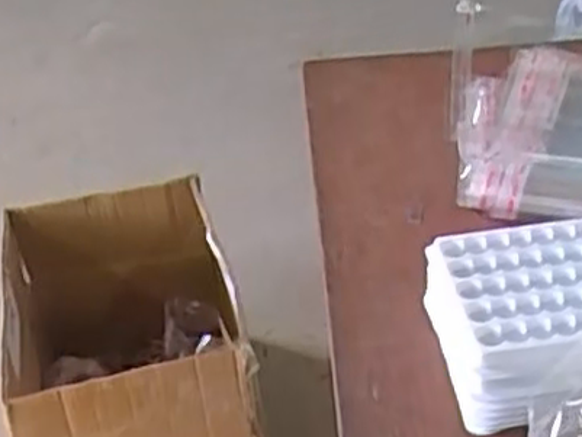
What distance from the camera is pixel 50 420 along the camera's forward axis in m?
1.050

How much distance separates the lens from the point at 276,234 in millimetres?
1638

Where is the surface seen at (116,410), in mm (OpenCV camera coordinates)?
(-191, 211, 1062)

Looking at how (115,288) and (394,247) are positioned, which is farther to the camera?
(115,288)

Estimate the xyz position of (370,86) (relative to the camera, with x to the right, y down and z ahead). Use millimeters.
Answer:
(57, -93, 682)

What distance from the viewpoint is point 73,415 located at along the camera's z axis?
3.459ft

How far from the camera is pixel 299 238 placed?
5.310 ft

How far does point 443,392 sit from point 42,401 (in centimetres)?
69.2

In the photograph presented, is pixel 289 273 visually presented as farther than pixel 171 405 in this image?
Yes

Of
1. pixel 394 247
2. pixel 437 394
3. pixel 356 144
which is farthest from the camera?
pixel 356 144

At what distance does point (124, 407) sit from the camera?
106.2 centimetres

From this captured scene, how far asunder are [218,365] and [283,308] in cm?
60.6

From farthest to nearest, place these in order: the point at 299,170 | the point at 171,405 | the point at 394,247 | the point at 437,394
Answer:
1. the point at 299,170
2. the point at 171,405
3. the point at 394,247
4. the point at 437,394

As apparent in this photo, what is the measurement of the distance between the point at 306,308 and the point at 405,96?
1.008 m

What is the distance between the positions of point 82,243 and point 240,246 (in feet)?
1.149

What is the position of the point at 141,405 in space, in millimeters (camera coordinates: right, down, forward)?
(-164, 206, 1060)

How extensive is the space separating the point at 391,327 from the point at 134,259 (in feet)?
3.157

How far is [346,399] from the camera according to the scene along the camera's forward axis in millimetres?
460

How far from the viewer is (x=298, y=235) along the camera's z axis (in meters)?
1.619

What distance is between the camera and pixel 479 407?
0.421 m

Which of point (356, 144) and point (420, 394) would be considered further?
point (356, 144)

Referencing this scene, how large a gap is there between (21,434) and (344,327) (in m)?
0.682

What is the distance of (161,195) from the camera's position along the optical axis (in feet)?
4.360
